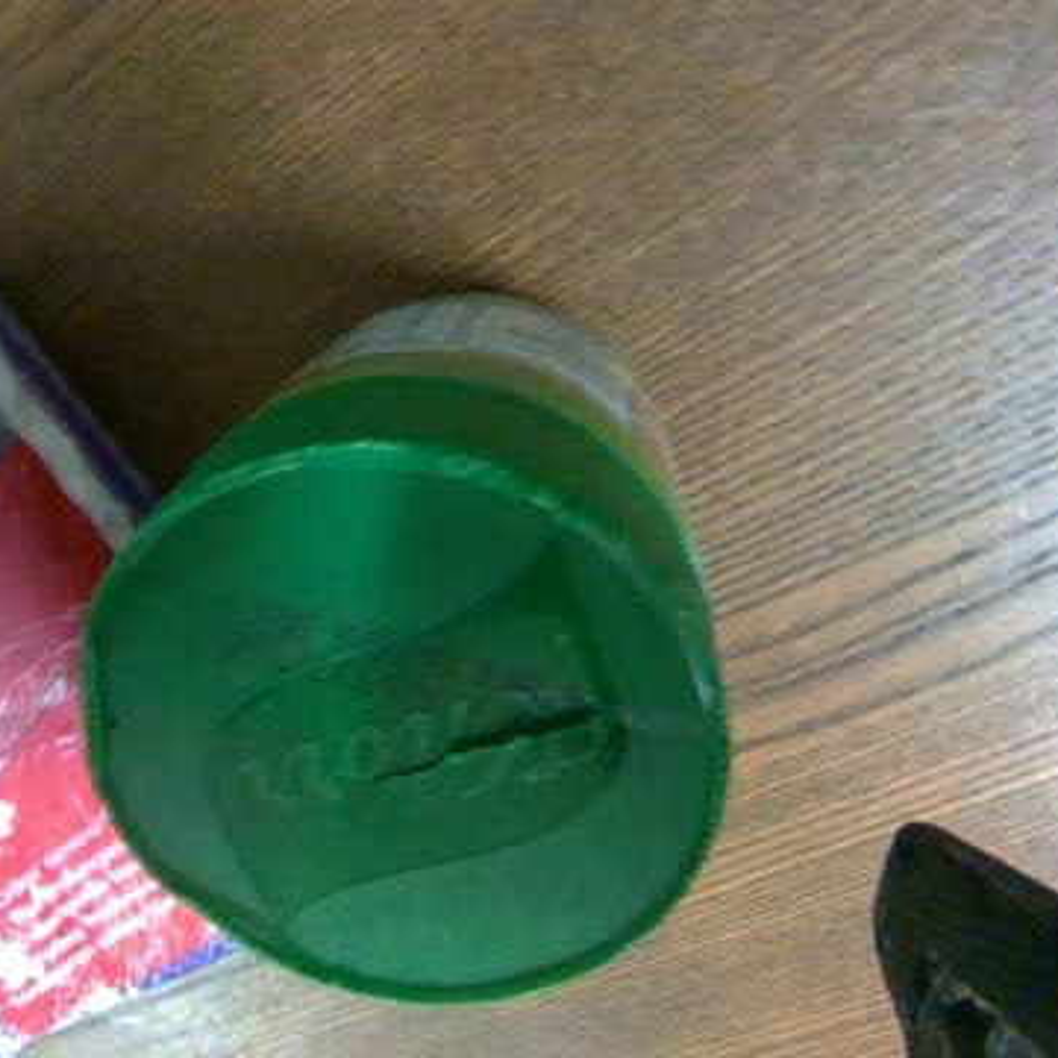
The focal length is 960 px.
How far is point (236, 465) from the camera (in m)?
0.085
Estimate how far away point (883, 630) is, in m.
0.167
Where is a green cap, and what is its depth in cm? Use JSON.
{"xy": [412, 747], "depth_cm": 9.2}
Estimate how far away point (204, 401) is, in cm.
17.4
